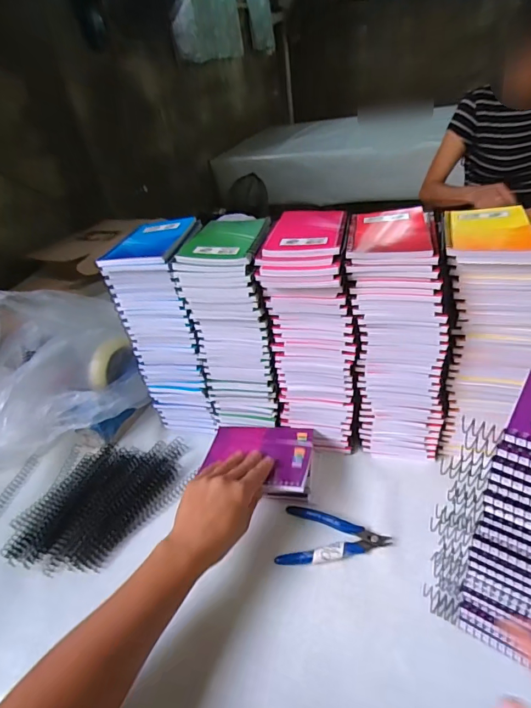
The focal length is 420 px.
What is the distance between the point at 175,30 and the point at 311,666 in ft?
7.558

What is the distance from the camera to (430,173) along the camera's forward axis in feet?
4.259

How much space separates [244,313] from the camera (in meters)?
0.467

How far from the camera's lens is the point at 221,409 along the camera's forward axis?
1.898 ft

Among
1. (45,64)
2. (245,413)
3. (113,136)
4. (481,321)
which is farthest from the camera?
(113,136)

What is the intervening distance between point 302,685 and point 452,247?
0.421 m

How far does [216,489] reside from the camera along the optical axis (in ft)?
1.409

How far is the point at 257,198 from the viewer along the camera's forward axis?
1807mm

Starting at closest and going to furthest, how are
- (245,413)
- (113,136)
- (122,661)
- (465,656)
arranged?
(122,661)
(465,656)
(245,413)
(113,136)

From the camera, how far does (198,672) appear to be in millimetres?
380

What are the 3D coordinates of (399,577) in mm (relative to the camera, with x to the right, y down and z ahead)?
(136, 228, 426)

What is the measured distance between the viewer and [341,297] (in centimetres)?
43.4

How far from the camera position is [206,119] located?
7.341ft

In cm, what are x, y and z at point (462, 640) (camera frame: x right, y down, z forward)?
(17.5, 25.5, 37.2)

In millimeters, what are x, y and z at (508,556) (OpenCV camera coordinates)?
(185, 155, 319)

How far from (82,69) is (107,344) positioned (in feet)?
4.205

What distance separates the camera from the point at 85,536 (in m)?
0.488

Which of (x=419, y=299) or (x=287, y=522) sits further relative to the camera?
(x=287, y=522)

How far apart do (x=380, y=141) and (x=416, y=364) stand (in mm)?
2252

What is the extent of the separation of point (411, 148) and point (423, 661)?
2375 millimetres

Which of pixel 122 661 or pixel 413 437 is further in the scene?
pixel 413 437

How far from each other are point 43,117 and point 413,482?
147.4 centimetres
